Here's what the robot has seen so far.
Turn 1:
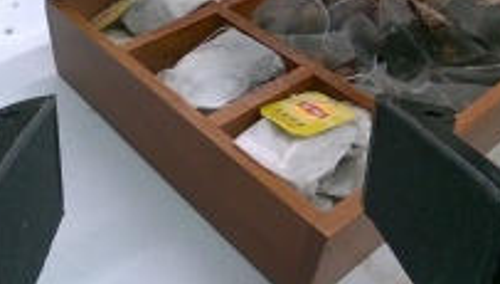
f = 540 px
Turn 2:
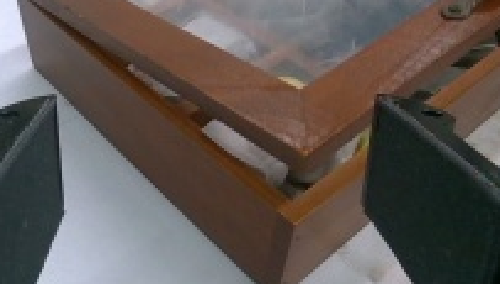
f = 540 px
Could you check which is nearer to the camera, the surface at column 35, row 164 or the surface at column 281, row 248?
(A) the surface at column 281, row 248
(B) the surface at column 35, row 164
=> (B) the surface at column 35, row 164
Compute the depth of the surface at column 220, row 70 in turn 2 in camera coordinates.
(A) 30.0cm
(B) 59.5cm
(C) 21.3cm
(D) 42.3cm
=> (C) 21.3cm
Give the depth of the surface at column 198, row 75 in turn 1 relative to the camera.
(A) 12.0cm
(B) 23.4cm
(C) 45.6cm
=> (B) 23.4cm
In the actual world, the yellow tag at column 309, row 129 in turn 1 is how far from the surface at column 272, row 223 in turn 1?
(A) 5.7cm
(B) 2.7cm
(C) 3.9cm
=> (C) 3.9cm
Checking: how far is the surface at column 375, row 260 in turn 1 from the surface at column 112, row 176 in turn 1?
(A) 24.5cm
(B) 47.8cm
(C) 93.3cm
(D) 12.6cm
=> (D) 12.6cm
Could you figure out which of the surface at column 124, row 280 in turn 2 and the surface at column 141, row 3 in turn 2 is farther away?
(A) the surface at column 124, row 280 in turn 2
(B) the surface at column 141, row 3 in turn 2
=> (B) the surface at column 141, row 3 in turn 2
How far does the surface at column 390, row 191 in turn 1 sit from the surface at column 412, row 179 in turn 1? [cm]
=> 0.9cm.
